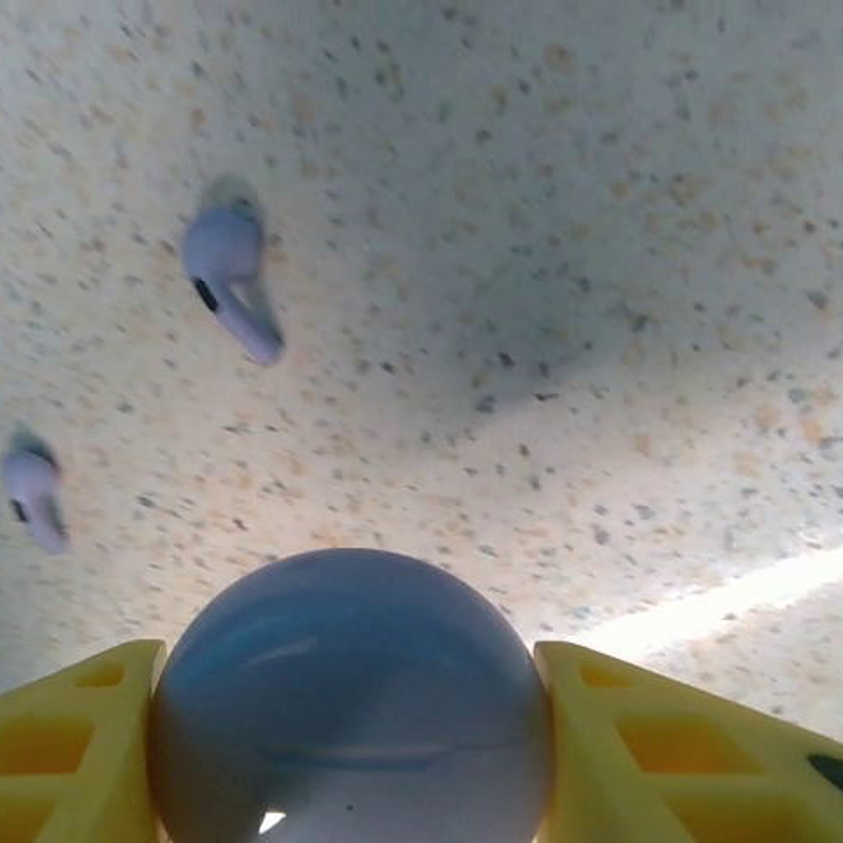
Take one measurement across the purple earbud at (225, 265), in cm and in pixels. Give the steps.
Real size ~ 2.7 cm
Endpoints: (215, 207), (240, 342)
Size in pixels = sqrt((240 - 215)**2 + (342 - 207)**2) = 137 px
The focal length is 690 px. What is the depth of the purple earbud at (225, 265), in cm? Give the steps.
Depth = focal length * real size / size in pixels = 690 * 2.7 / 137 = 13.6 cm
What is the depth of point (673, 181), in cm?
11.0
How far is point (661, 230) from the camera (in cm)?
11.3
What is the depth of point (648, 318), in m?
0.118
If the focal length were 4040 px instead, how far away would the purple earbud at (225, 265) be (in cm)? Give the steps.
Depth = focal length * real size / size in pixels = 4040 * 2.7 / 137 = 79.6 cm
